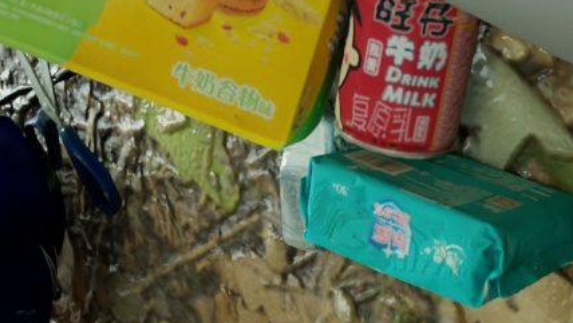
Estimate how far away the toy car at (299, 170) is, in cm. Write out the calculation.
Edge pixels: (328, 113), (300, 249)
True size ~ 8.2 cm
Size in pixels = sqrt((328 - 300)**2 + (249 - 113)**2) = 139 px
Focal length ~ 1230 px
Distance from the camera = focal length * true size / size in pixels = 1230 * 8.2 / 139 = 72.6 cm
